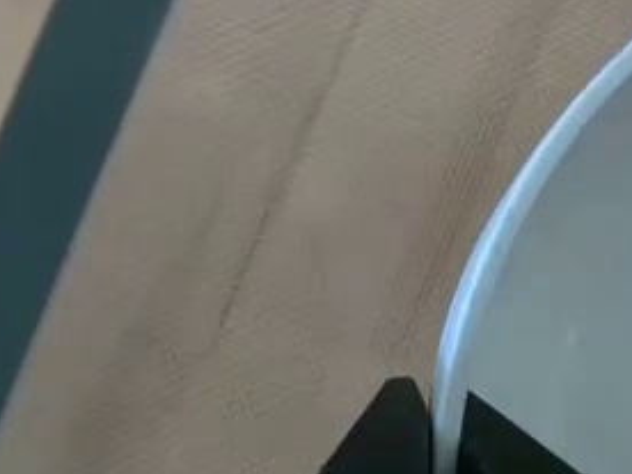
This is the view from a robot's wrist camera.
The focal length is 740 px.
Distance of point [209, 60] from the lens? 18.1 cm.
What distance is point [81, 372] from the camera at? 17.5 cm.
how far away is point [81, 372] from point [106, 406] 1.0 cm.
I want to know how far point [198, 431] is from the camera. 17.6 cm.
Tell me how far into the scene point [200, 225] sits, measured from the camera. 17.9 cm.
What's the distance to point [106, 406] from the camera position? 17.5 cm.
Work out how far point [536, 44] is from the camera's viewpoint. 18.8 cm.
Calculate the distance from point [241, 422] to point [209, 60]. 8.6 cm.
